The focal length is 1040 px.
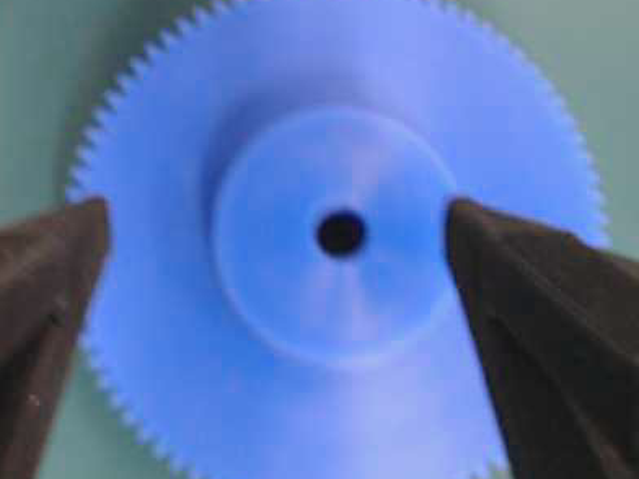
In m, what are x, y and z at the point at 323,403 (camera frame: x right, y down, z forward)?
(0.001, 0.035, 0.227)

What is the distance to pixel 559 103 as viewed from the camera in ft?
0.773

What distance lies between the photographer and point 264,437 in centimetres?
22.6

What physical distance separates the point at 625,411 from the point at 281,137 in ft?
0.472

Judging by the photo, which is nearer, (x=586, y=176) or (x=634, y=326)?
(x=634, y=326)

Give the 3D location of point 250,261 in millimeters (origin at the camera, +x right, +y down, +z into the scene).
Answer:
(-15, 5, 225)

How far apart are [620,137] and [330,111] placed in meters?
0.069

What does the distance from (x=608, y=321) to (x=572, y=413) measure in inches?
1.23

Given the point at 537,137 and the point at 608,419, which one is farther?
the point at 537,137

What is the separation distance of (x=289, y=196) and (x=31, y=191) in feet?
0.192

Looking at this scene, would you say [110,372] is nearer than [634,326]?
No

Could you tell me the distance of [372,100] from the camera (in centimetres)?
23.3

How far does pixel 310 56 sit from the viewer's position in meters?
0.233

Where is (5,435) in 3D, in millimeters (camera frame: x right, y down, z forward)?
(-40, 25, 132)

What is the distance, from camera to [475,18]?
0.244 meters

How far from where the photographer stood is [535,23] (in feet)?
0.803

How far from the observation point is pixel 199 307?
22.6 centimetres

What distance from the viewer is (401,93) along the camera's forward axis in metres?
0.233

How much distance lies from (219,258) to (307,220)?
0.82 inches

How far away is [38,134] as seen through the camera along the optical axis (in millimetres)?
234

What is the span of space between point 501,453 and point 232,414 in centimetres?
5.9
